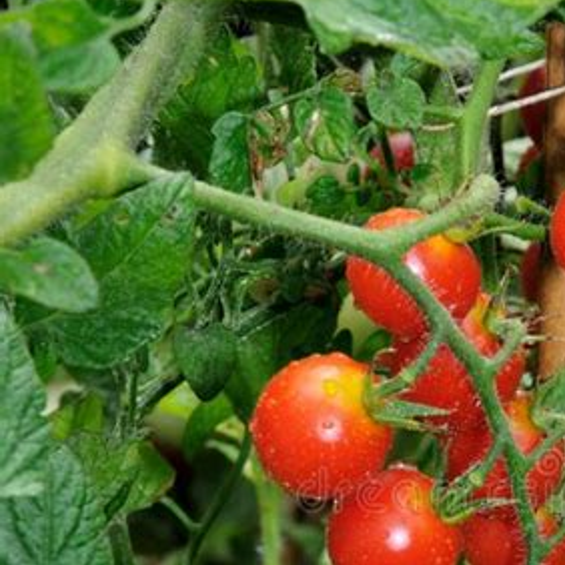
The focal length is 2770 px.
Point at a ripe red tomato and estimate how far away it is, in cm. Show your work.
Position in the image: (319, 427)
Endpoints: (317, 355), (321, 497)
Size in pixels = √((321 − 317)² + (497 − 355)²) = 142 px
True size ≈ 3.1 cm
Depth = focal length × true size ÷ size in pixels = 2770 × 3.1 ÷ 142 = 60.5 cm
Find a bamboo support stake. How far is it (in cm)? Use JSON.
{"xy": [559, 353], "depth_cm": 68.3}
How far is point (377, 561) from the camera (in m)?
0.609
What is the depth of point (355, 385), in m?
0.596
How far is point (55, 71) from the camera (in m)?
0.493
